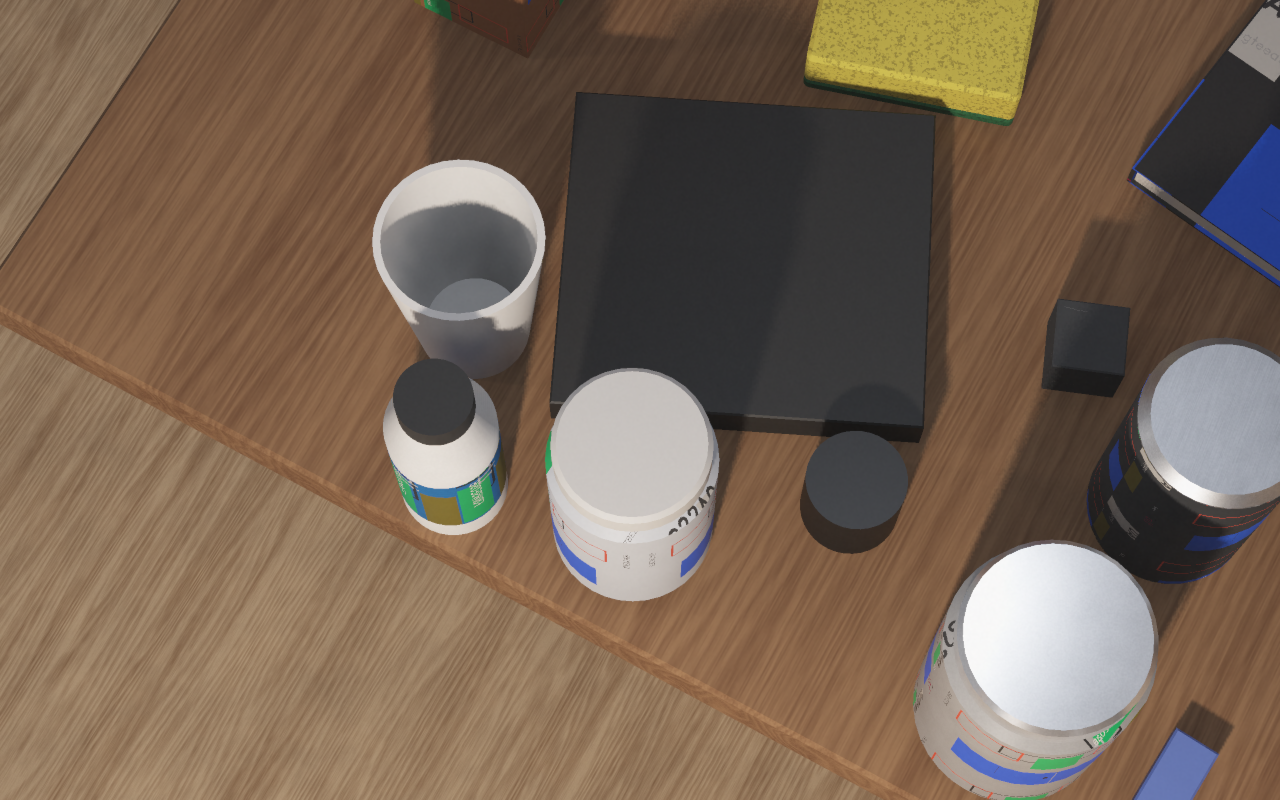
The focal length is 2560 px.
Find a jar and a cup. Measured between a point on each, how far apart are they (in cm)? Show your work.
Jar: pixel (632, 483), depth ≈ 93.5 cm
Cup: pixel (463, 262), depth ≈ 106.6 cm
Difference in the image plane ≈ 11.3 cm
Depth difference = 106.6 - 93.5 = 13.1 cm
Total distance = √(difference in the image plane² + depth difference²) = √(11.3² + 13.1²) = 17.3 cm
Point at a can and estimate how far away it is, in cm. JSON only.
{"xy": [1191, 463], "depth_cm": 93.1}
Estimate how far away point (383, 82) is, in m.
1.113
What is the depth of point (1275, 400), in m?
0.939
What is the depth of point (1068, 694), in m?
0.896
